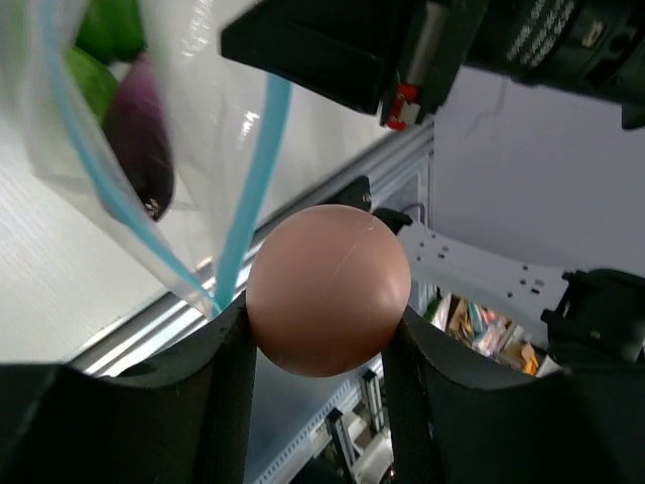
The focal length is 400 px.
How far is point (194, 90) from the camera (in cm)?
38.4
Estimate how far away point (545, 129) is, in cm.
61.4
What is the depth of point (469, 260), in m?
0.447
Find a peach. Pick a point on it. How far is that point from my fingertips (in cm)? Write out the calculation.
Where the fingertips would meet: pixel (318, 286), depth ≈ 14.9 cm
Peach: pixel (328, 290), depth ≈ 11.4 cm
Ahead = object depth − fingertip depth = 11.4 − 14.9 = -3.5 cm
Right of the fingertips ≈ 0.3 cm
Down from the fingertips ≈ -0.3 cm
Total distance = √(ahead² + right² + down²) = √((-3.5)² + 0.3² + (-0.3)²) = 3.5 cm
